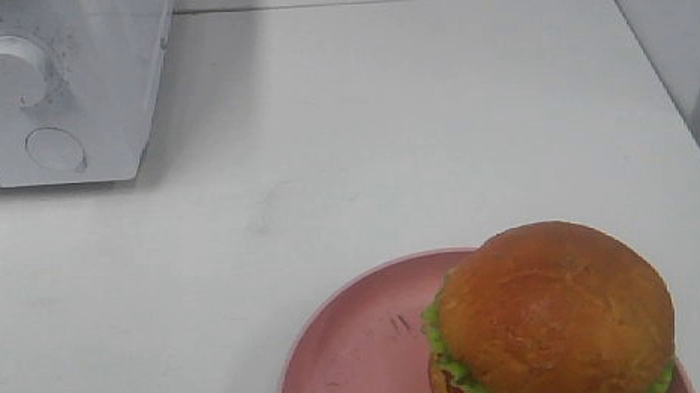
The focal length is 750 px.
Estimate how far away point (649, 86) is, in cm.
59.3
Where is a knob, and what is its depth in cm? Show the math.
Pixel: (15, 65)
Edge pixels: (6, 103), (24, 38)
Span in pixels = sqrt((24 - 6)^2 + (103 - 38)^2) = 67 px
Actual span: about 4.0 cm
Depth = focal length * actual span / span in pixels = 750 * 4.0 / 67 = 44.8 cm
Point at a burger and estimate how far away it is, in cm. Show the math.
Pixel: (549, 327)
Edge pixels: (430, 347), (673, 347)
Span in pixels = 673 - 430 = 243 px
Actual span: about 10.8 cm
Depth = focal length * actual span / span in pixels = 750 * 10.8 / 243 = 33.3 cm
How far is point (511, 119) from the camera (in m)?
0.57
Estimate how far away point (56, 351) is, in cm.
44.1
